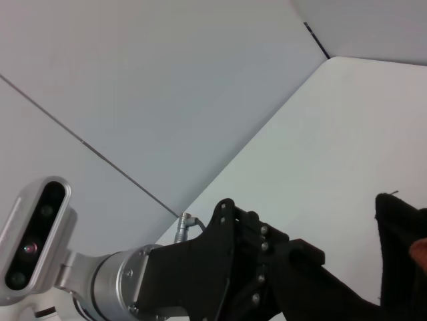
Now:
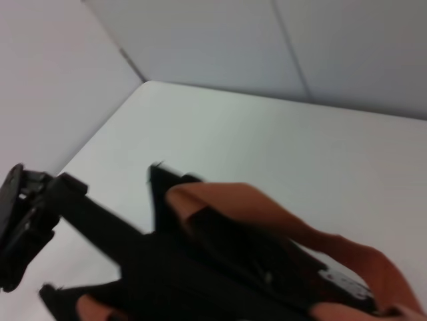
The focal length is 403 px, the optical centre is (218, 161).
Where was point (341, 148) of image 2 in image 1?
out of view
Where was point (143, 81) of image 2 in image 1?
[327, 57]
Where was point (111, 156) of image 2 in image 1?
[291, 142]
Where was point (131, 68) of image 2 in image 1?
[315, 42]
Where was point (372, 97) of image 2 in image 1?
out of view
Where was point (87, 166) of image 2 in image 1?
[265, 151]
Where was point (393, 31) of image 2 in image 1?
out of view
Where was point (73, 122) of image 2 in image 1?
[251, 104]
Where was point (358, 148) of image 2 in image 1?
out of view
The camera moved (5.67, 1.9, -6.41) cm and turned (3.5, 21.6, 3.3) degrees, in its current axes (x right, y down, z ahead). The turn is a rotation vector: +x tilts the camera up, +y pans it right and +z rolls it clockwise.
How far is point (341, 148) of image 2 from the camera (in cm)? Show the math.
Match in image 1: out of view, so can't triangulate
Depth ≈ 47.4 cm
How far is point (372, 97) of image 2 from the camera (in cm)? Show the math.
Match in image 1: out of view, so can't triangulate
Depth ≈ 47.6 cm
